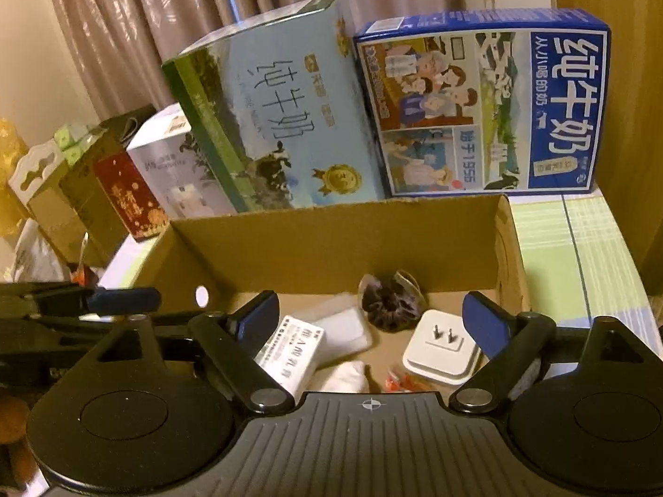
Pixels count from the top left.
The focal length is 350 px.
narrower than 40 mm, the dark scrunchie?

Nope

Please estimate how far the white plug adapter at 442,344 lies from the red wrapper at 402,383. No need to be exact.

Around 51 mm, point to point.

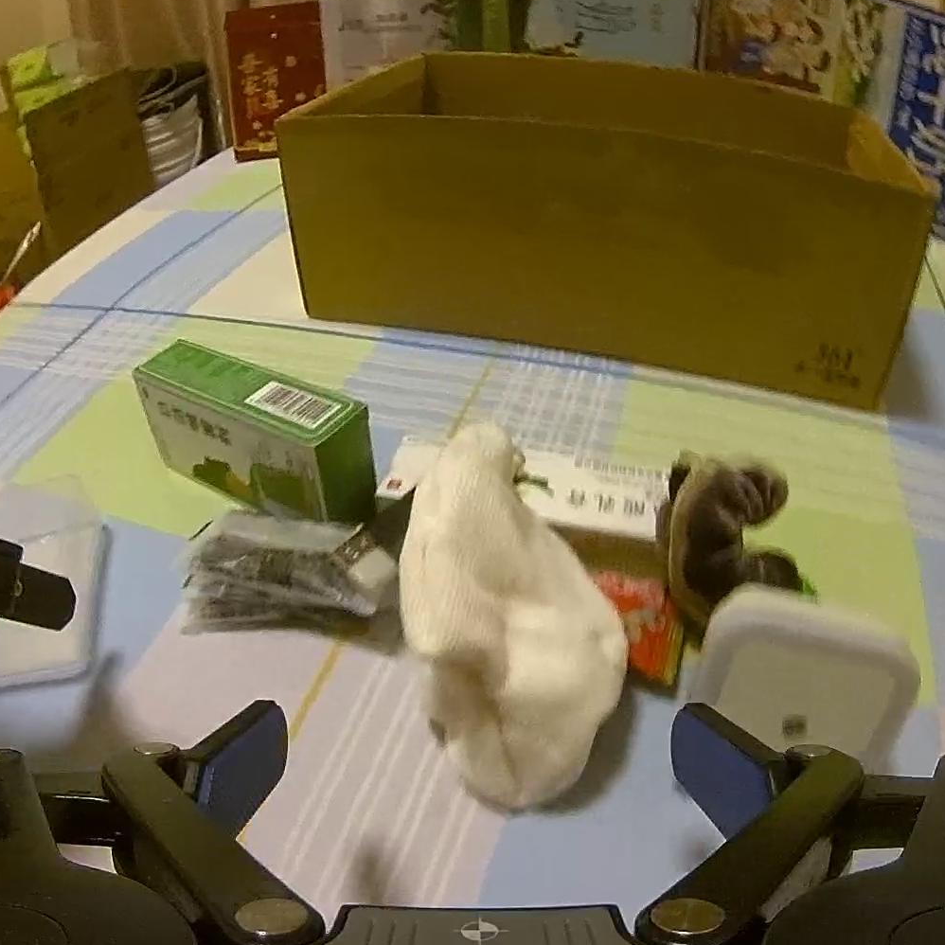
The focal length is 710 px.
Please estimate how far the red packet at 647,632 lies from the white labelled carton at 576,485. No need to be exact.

Around 66 mm, point to point.

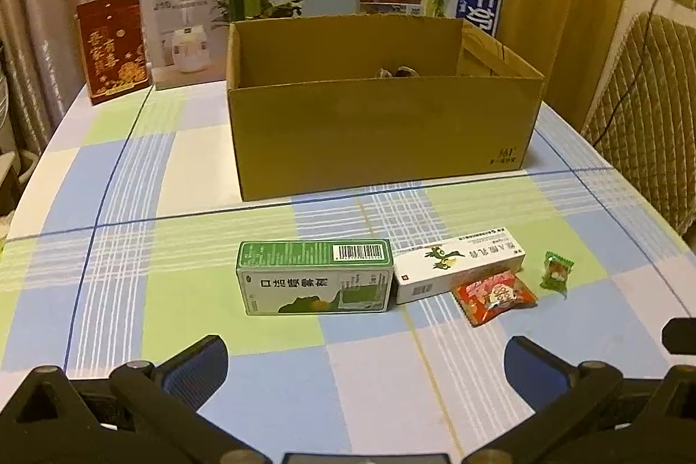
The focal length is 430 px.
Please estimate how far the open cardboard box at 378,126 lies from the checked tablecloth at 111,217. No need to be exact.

Around 302 mm, point to point.

